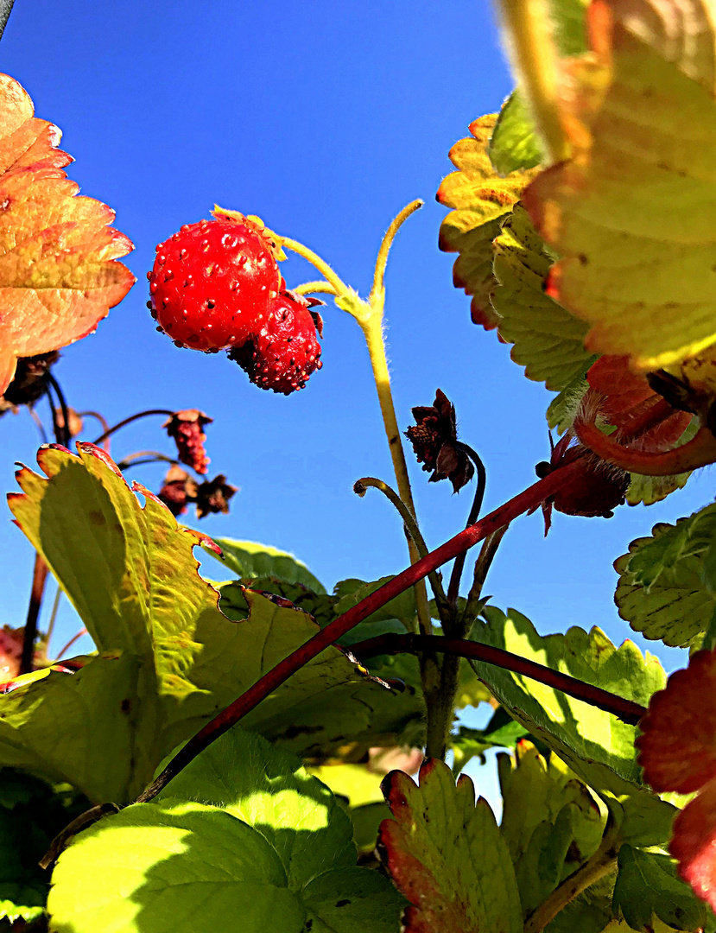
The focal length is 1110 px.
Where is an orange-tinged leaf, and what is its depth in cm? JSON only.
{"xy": [478, 214], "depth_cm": 12.8}
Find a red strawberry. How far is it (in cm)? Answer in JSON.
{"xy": [214, 282], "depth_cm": 12.0}
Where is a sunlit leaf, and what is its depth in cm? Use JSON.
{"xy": [579, 719], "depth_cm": 12.5}
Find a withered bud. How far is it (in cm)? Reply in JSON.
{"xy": [440, 443], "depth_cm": 12.5}
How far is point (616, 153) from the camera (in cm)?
6.8
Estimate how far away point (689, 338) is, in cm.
7.2
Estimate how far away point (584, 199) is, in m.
0.07
